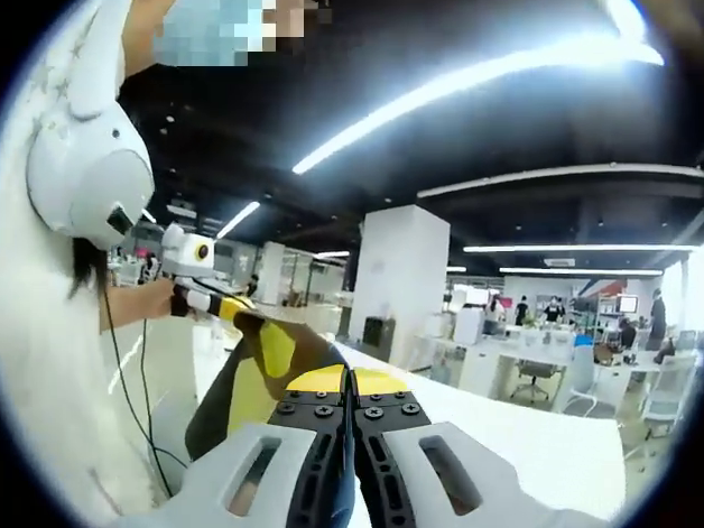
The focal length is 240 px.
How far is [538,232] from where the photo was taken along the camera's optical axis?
135.08 inches

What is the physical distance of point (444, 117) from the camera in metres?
1.828

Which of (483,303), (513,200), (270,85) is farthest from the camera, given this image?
(483,303)

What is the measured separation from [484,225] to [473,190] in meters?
1.297

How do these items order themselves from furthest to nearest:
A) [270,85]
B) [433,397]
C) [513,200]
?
[513,200] > [270,85] > [433,397]

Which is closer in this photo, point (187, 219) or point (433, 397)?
point (433, 397)

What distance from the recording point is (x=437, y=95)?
4.162ft

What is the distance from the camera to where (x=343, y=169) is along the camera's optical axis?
3.048m

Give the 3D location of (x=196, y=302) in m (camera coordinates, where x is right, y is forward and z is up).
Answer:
(-0.199, 0.255, -0.049)

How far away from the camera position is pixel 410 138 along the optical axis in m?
2.249

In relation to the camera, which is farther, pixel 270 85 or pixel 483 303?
pixel 483 303

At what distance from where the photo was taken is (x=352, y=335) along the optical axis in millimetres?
3644

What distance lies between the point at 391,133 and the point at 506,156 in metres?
1.348

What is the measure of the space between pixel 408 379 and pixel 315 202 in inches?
140.48

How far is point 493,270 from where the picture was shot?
5802 mm

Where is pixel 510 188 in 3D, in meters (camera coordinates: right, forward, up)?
(2.089, 2.504, 0.984)

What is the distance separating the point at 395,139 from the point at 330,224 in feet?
8.895

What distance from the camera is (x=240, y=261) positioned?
5493mm

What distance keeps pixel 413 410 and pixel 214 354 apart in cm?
133.5

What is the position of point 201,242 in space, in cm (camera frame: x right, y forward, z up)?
(-21.9, 29.5, 3.1)

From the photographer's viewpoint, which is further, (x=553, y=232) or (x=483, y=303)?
(x=483, y=303)

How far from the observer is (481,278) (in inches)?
231.13

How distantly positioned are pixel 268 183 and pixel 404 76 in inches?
111.48
